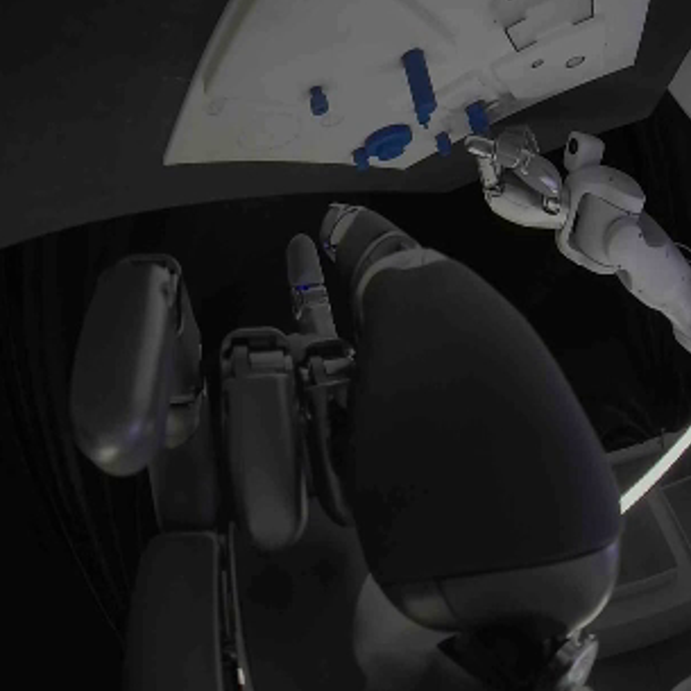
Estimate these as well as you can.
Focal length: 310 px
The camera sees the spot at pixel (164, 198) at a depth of 0.306 m.
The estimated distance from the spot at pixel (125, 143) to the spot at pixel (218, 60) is 0.122 m.
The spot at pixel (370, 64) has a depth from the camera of 0.174 m.
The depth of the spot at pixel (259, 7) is 0.107 m.
